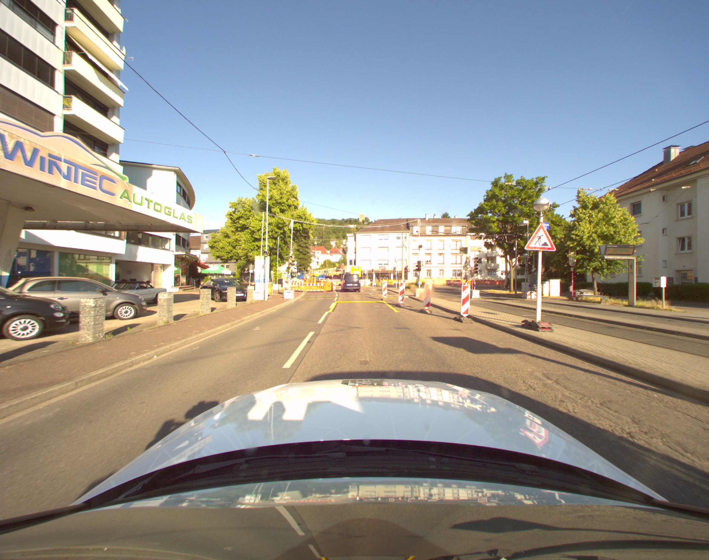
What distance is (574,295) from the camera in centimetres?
1835

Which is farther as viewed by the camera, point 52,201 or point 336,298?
point 336,298

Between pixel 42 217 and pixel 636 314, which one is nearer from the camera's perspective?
pixel 42 217

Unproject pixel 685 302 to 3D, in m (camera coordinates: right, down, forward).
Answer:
(21.16, 1.57, 17.20)

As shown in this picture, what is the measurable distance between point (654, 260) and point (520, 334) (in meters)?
28.6

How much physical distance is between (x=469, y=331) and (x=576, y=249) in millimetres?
16356

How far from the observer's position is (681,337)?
7066 millimetres

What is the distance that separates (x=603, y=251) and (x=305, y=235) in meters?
27.5

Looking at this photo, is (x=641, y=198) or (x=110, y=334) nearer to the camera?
(x=110, y=334)

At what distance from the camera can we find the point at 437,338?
667 cm

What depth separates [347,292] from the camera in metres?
26.9

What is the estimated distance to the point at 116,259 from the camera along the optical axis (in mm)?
19572

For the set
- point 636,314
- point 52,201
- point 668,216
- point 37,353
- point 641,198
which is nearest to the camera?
point 37,353

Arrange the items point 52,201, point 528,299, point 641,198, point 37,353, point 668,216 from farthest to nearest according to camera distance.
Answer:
point 641,198, point 668,216, point 528,299, point 52,201, point 37,353

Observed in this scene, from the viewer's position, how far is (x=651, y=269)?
2452 cm

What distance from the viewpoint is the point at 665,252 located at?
2374 cm

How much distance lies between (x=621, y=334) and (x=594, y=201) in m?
15.0

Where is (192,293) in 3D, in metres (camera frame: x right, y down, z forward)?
(-14.67, 1.34, 23.30)

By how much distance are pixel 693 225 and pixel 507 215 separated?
13991 millimetres

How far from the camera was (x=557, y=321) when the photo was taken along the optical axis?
962 centimetres

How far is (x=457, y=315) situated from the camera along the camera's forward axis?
418 inches

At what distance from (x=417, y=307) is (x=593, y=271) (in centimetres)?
1381

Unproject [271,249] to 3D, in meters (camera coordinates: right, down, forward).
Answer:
(-10.00, -3.23, 30.19)
